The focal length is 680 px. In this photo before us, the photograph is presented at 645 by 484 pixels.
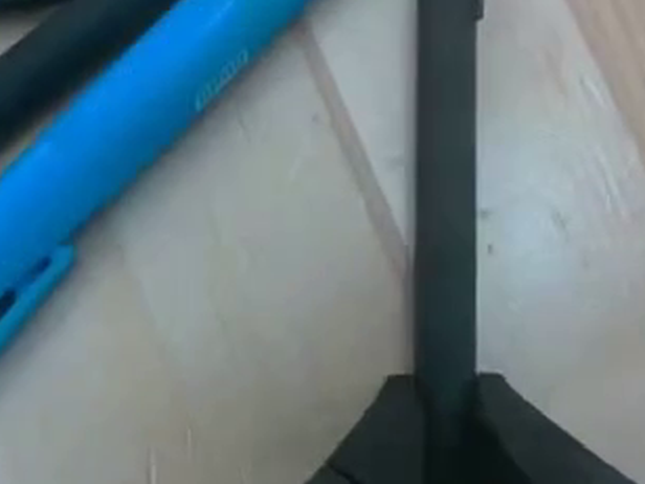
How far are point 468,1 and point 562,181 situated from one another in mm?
29

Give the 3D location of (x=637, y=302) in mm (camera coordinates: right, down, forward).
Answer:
(45, 9, 93)

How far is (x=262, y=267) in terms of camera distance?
0.10m

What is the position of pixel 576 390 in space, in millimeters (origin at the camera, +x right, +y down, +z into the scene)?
(36, 21, 92)

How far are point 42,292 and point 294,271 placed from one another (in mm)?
36

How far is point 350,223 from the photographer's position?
0.10 meters

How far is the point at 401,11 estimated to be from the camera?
101 mm

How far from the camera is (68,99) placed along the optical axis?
0.10m

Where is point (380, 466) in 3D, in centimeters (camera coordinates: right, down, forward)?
(0.6, 2.5, 7.3)

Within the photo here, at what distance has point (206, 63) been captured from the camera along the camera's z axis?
9.7cm

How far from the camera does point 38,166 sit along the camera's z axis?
9.7cm

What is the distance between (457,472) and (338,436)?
0.057ft

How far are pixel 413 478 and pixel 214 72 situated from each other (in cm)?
6.1

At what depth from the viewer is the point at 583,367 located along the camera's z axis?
9.2 cm

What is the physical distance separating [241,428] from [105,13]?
0.06 m

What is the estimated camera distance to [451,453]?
0.297 ft

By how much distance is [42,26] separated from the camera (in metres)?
0.10
